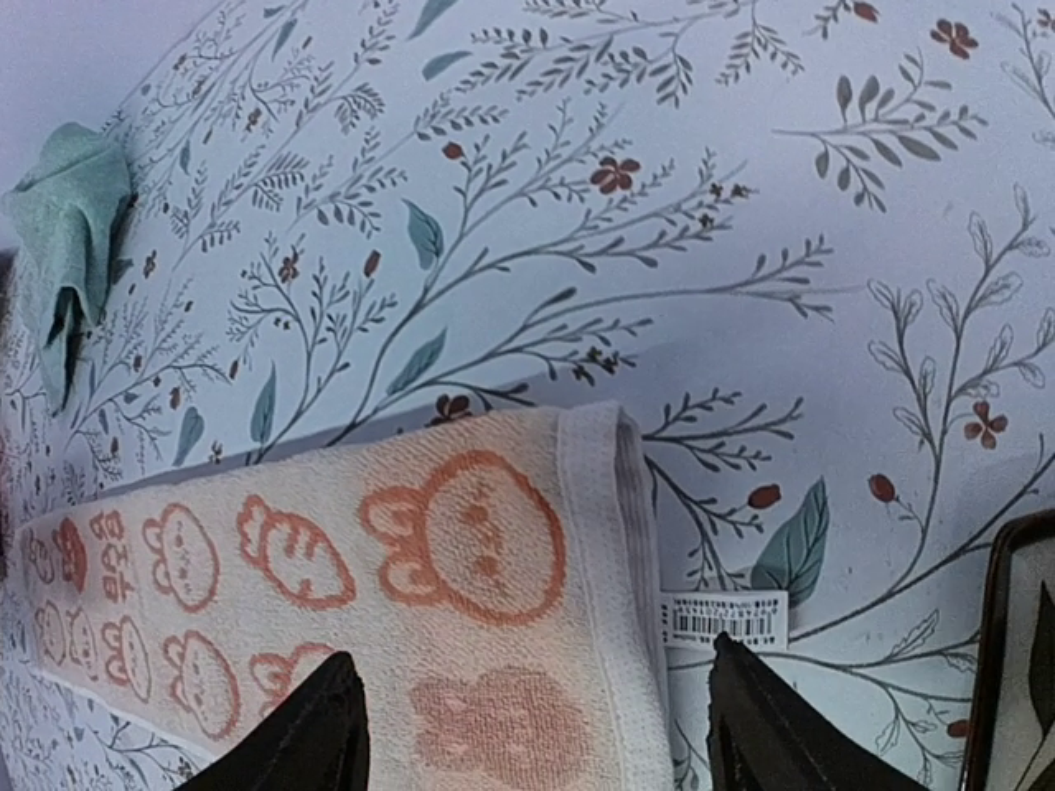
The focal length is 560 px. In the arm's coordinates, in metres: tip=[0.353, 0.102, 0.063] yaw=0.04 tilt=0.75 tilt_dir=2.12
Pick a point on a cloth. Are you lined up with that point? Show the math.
Cloth: pixel (473, 556)
Going straight down, the gripper lands at: (601, 633)
Error right in the picture ≈ -0.038 m
Error up in the picture ≈ 0.019 m
Picture right, in the arm's axes = (cos(yaw), sin(yaw)) = (cos(0.04), sin(0.04)) = (0.999, 0.040)
Picture up, in the arm's axes = (-sin(yaw), cos(yaw)) = (-0.040, 0.999)
Move = error right · picture right + error up · picture up = -0.038 · (0.999, 0.040) + 0.019 · (-0.040, 0.999) = (-0.039, 0.017) m
Goal = tip + move = (0.353, 0.102) + (-0.039, 0.017) = (0.314, 0.119) m
Length of the move = √((-0.039)² + 0.017²) = 0.043 m
Lined up (within 0.02 m)? 0.043 ≥ 0.02, so no
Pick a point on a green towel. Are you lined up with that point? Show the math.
Green towel: pixel (63, 206)
Going straight down, the gripper lands at: (601, 633)
Error right in the picture ≈ -0.346 m
Error up in the picture ≈ 0.218 m
Picture right, in the arm's axes = (cos(yaw), sin(yaw)) = (cos(0.04), sin(0.04)) = (0.999, 0.040)
Picture up, in the arm's axes = (-sin(yaw), cos(yaw)) = (-0.040, 0.999)
Move = error right · picture right + error up · picture up = -0.346 · (0.999, 0.040) + 0.218 · (-0.040, 0.999) = (-0.354, 0.204) m
Goal = tip + move = (0.353, 0.102) + (-0.354, 0.204) = (-0.001, 0.306) m
Length of the move = √((-0.354)² + 0.204²) = 0.409 m
Lined up (within 0.02 m)? 0.409 ≥ 0.02, so no
